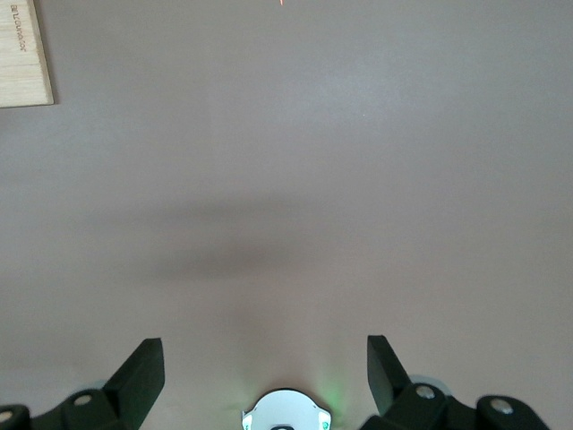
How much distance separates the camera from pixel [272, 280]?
678 millimeters
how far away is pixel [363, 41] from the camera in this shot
576 millimeters
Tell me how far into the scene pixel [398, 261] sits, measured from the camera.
660 millimeters
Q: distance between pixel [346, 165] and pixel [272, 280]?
262 millimeters
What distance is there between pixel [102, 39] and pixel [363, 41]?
445 millimeters
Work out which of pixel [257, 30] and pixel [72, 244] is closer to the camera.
Pixel [257, 30]
